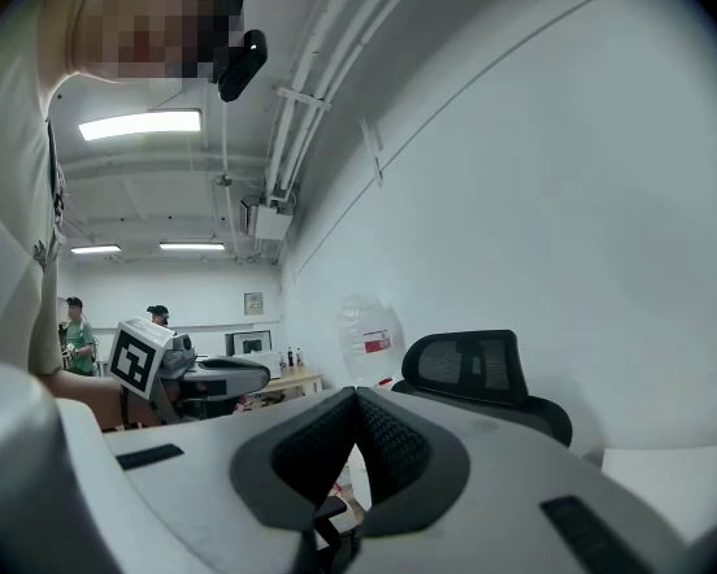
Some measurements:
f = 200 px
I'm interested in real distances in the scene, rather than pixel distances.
distance from the spot at pixel x=239, y=396 to the spot at pixel x=263, y=124 is roughly 299 centimetres
In terms of distance to the camera, between the spot at pixel x=263, y=124 and the spot at pixel x=411, y=303 the larger belongs to the spot at pixel x=263, y=124.
The segment joining the spot at pixel x=239, y=238 and the spot at pixel x=365, y=205 has a length of 356 centimetres.
The spot at pixel x=192, y=368 has a depth from the camera of 18 centimetres.
